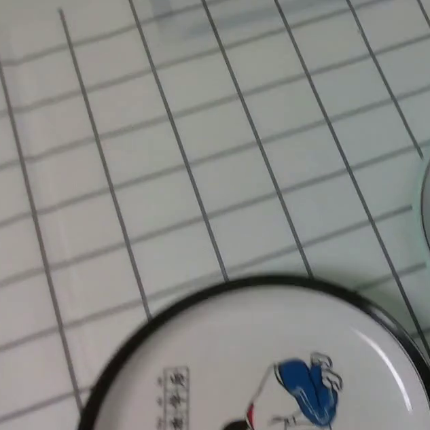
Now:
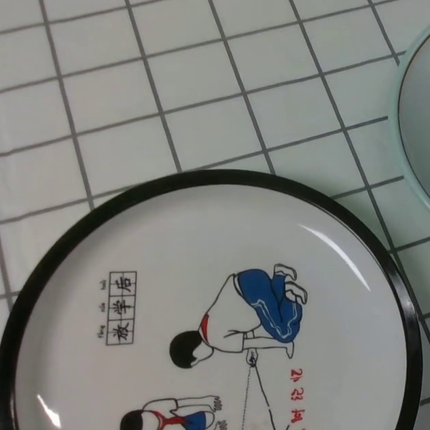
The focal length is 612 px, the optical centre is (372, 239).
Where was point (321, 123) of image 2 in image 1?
[350, 214]
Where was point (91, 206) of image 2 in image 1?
[146, 311]
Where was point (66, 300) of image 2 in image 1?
[128, 399]
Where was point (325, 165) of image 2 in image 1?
[353, 256]
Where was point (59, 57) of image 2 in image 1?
[110, 170]
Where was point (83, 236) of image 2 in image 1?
[141, 340]
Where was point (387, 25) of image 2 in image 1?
[409, 118]
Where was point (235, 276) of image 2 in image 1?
[276, 367]
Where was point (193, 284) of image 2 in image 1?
[239, 378]
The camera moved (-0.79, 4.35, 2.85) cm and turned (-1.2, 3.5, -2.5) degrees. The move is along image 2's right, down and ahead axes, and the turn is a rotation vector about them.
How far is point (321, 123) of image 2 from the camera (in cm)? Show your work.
Same point in image 1: (350, 214)
Lens distortion: small
With the camera's turn undone = (350, 214) rotated by (1.2, -3.5, 2.5) degrees = (314, 199)
Shift in y = 199 - 123 = 76 px
Pixels from centre = 199 - 239 = -40 px
Depth = (focal length * move down - pixels from centre * move ahead) / shift = (612 * 4.35 - (-40) * 2.85) / 76 = (2662.2 - (-114)) / 76 = 2776.2 / 76 = 36.5 cm
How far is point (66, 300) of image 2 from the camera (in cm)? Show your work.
Same point in image 1: (128, 399)
Lens distortion: small
With the camera's turn undone = (128, 399) rotated by (1.2, -3.5, 2.5) degrees = (78, 378)
Shift in y = 378 - 300 = 78 px
Pixels from centre = 378 - 239 = 139 px
Depth = (focal length * move down - pixels from centre * move ahead) / shift = (612 * 4.35 - 139 * 2.85) / 78 = (2662.2 - 396.15) / 78 = 2266.05 / 78 = 29.1 cm
